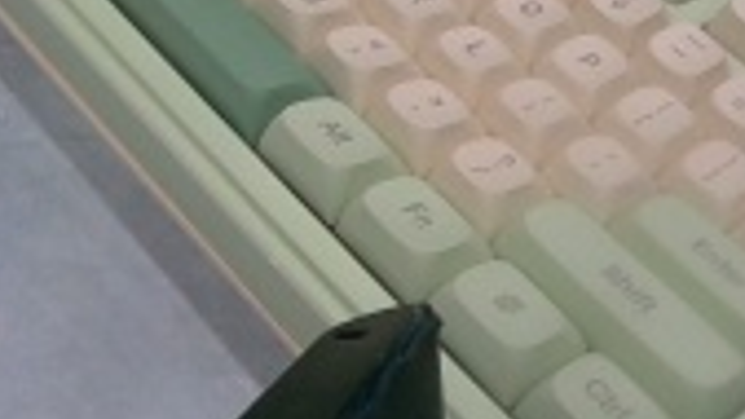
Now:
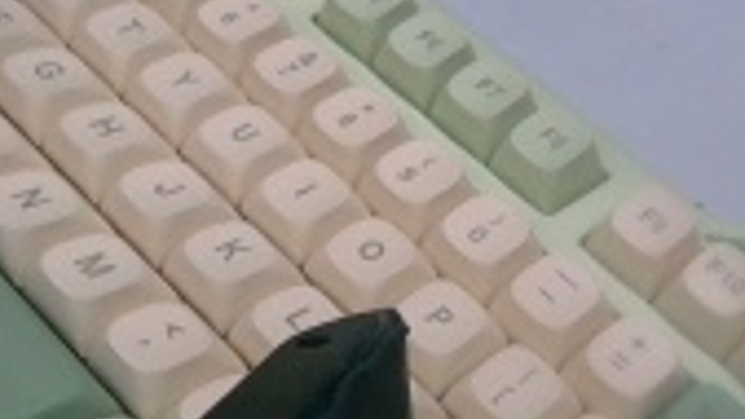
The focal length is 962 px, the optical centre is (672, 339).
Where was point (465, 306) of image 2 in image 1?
[610, 53]
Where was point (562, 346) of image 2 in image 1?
[692, 89]
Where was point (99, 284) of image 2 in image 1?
[316, 7]
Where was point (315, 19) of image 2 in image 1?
out of view
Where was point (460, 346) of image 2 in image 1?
[608, 82]
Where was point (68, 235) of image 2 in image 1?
out of view
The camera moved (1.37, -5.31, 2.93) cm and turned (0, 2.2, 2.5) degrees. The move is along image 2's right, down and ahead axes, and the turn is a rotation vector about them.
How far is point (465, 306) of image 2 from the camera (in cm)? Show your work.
In image 1: (610, 53)
Lens distortion: small
Corrected for the turn = (610, 53) rotated by (0, -2.2, -2.5) degrees = (560, 56)
Shift in y = 56 - 306 = -250 px
Pixels from centre = 56 - 339 = -283 px
Depth = (focal length * move down - pixels from centre * move ahead) / shift = (962 * (-5.31) - (-283) * 2.93) / (-250) = (-5108.22 - (-829.19)) / (-250) = -4279.03 / (-250) = 17.1 cm
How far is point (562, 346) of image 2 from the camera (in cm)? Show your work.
In image 1: (692, 89)
Lens distortion: small
Corrected for the turn = (692, 89) rotated by (0, -2.2, -2.5) degrees = (644, 89)
Shift in y = 89 - 346 = -257 px
Pixels from centre = 89 - 339 = -250 px
Depth = (focal length * move down - pixels from centre * move ahead) / shift = (962 * (-5.31) - (-250) * 2.93) / (-257) = (-5108.22 - (-732.5)) / (-257) = -4375.72 / (-257) = 17.0 cm
